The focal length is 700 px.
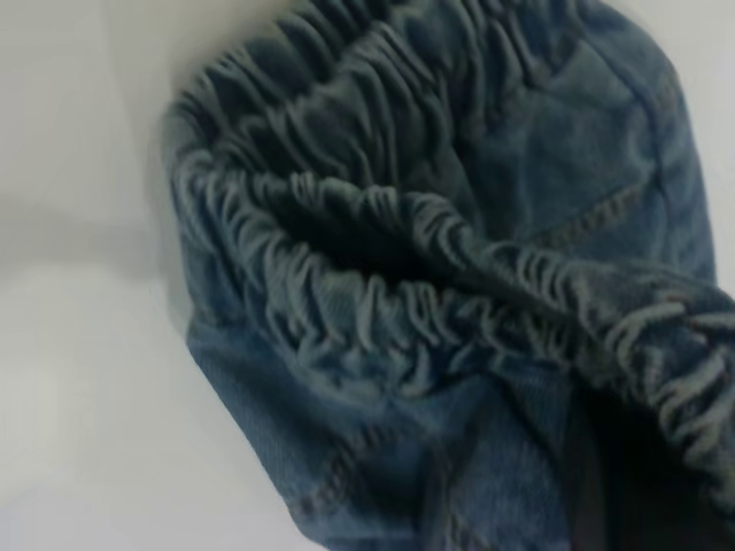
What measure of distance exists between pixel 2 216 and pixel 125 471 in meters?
0.077

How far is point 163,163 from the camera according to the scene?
0.533 feet

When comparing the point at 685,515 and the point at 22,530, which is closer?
the point at 685,515

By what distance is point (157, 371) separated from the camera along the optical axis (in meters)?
0.183

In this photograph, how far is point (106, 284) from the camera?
0.547ft

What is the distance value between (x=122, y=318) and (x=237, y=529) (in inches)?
3.25

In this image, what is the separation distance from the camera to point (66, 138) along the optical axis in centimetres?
15.1

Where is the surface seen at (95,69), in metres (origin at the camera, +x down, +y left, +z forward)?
(-0.045, 0.058, 0.148)

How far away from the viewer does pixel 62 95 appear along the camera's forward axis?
147mm

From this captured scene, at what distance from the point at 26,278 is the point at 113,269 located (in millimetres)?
18

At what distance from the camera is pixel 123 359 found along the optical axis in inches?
6.96

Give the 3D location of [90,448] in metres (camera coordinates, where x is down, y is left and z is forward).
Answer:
(0.043, 0.073, 0.182)

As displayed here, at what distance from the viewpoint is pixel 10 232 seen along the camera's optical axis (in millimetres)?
153

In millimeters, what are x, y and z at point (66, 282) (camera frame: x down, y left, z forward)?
(0, 71, 163)

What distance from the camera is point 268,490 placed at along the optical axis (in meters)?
0.215

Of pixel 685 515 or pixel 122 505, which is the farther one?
pixel 122 505

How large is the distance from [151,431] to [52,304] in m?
0.045

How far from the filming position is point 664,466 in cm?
10.3

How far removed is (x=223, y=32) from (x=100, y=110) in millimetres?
32
